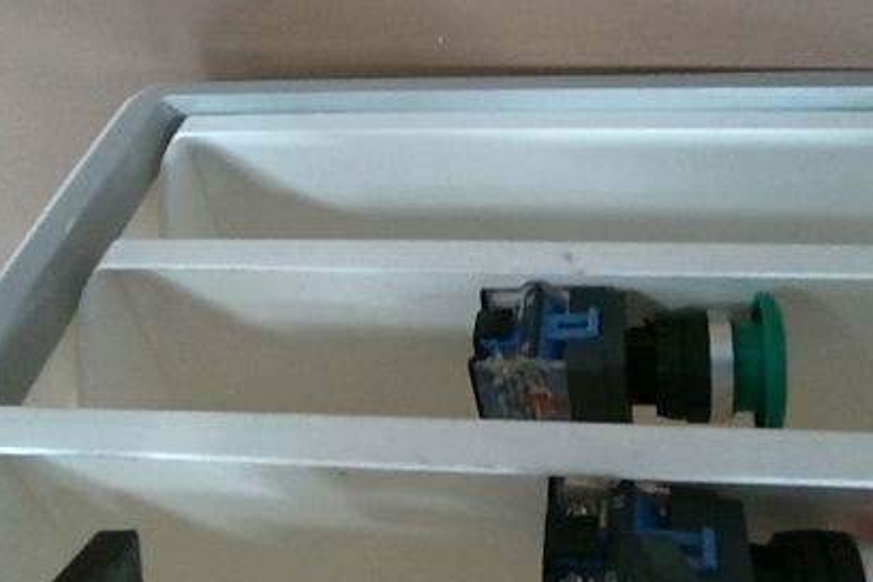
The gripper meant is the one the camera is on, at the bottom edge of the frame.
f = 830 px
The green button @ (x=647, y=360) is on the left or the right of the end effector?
Right.
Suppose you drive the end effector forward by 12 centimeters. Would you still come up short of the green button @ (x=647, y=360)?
No.
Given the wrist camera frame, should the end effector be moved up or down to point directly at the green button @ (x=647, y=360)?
Up.
